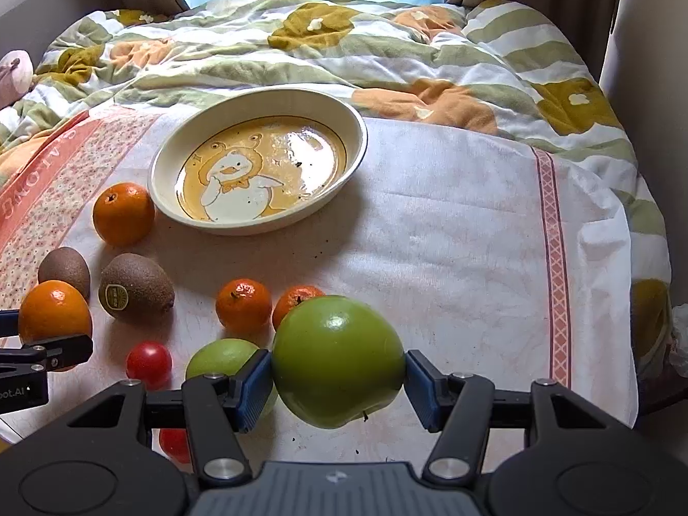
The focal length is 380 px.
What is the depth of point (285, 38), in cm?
90.0
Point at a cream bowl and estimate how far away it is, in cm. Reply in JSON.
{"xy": [262, 102], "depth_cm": 38.3}
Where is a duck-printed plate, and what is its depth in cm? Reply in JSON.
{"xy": [262, 158], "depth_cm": 35.2}
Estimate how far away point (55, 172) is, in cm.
40.5
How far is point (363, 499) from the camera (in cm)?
5.0
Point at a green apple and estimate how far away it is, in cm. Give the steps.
Pixel: (336, 355)
Edge pixels: (275, 384), (395, 331)
Apparent size = sqrt((395 - 275)**2 + (384 - 331)**2) = 131 px
True size ~ 4.5 cm
Depth = focal length * true size / apparent size = 380 * 4.5 / 131 = 13.1 cm
